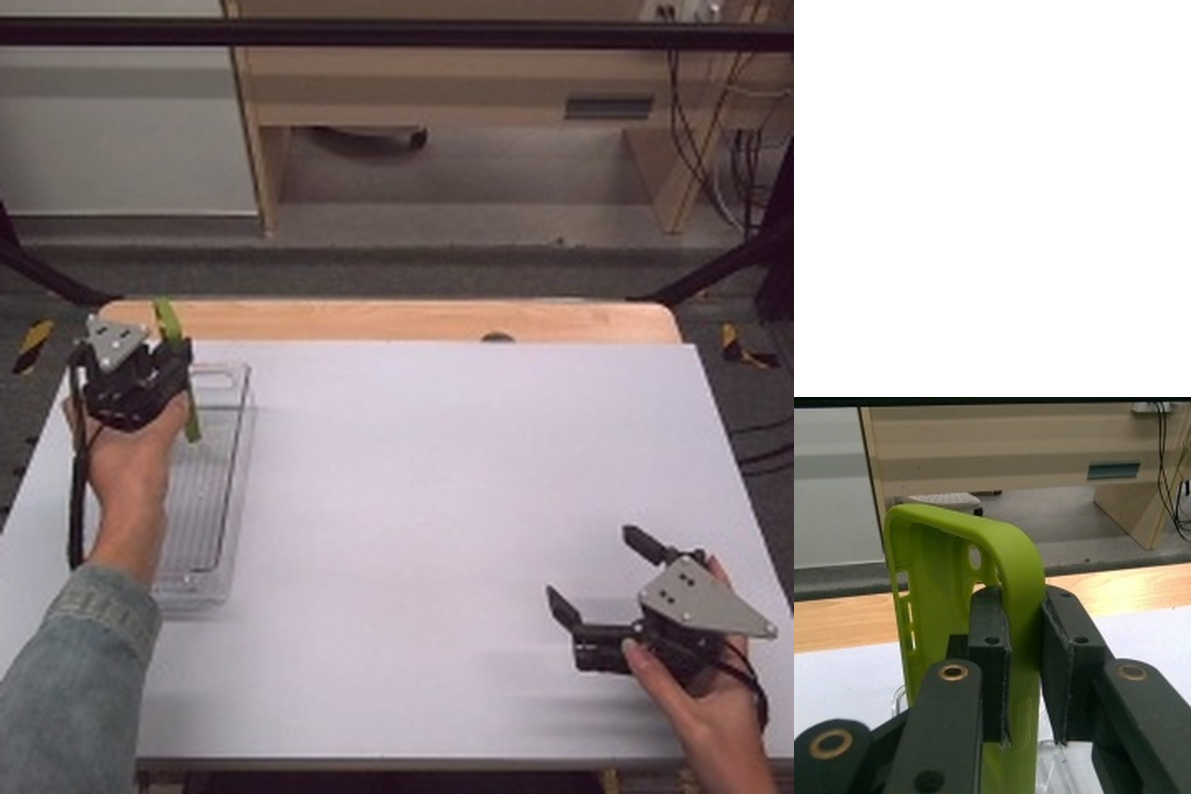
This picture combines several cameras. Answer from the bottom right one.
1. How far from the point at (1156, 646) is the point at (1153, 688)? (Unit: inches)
10.4 in
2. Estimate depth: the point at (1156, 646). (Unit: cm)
30.7 cm
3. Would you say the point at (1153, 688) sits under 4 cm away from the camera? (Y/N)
N
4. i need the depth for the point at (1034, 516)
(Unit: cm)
194.0 cm
